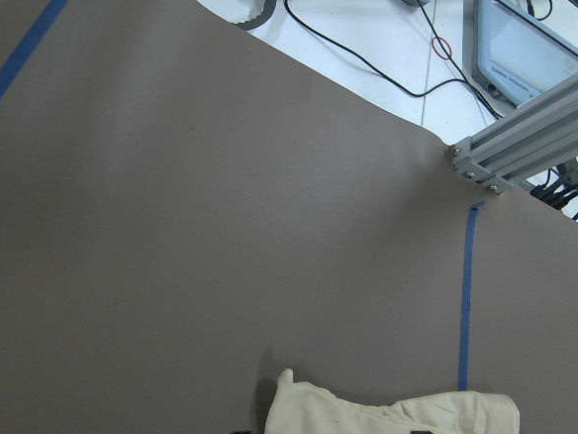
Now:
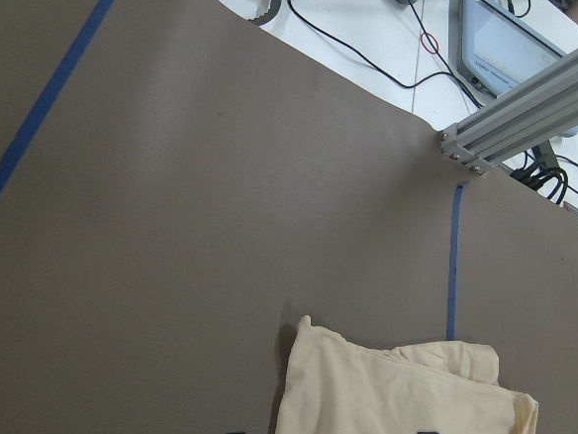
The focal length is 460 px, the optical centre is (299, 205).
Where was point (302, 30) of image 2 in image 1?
[300, 35]
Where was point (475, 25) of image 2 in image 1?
[492, 28]
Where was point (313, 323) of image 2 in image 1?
[296, 378]
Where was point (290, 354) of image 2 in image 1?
[267, 416]
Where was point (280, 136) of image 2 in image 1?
[264, 153]
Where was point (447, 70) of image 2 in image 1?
[461, 77]
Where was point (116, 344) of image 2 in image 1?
[48, 411]
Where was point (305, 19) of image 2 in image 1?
[303, 23]
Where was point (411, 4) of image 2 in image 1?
[421, 6]
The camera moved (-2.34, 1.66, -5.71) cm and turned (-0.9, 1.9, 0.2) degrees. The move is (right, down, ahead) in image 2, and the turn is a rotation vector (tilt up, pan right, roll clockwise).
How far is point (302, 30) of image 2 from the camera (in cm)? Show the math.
Same point in image 1: (300, 35)
Lens distortion: small
Without the rotation = (300, 35) rotated by (0.9, -1.9, -0.2) degrees = (284, 27)
Shift in x = 284 − 302 = -18 px
Pixels from centre = 284 − 299 = -15 px
Depth = (focal length × move right − pixels from centre × move ahead) ÷ shift = (460 × (-2.34) − (-15) × (-5.71)) ÷ (-18) = (-1076.4 − 85.65) ÷ (-18) = -1162.05 ÷ (-18) = 64.6 cm
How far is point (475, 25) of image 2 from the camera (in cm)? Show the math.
Same point in image 1: (492, 28)
Lens distortion: small
Without the rotation = (492, 28) rotated by (0.9, -1.9, -0.2) degrees = (475, 21)
Shift in y = 21 − 25 = -4 px, too small to triangulate
Depth ≈ 83.3 cm
